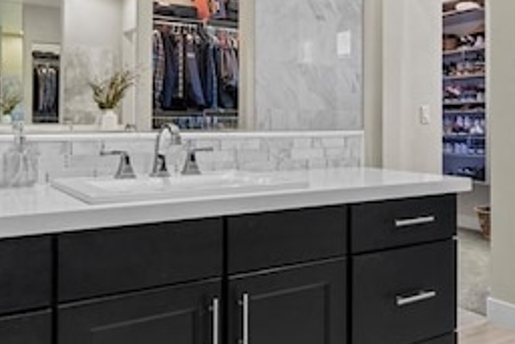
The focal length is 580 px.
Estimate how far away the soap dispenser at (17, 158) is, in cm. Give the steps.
Edges: (19, 120), (18, 187)
Physical size ≈ 19.2 cm
Size in pixels = √((19 − 18)² + (187 − 120)²) = 67 px
Depth = focal length × physical size / size in pixels = 580 × 19.2 / 67 = 166.2 cm
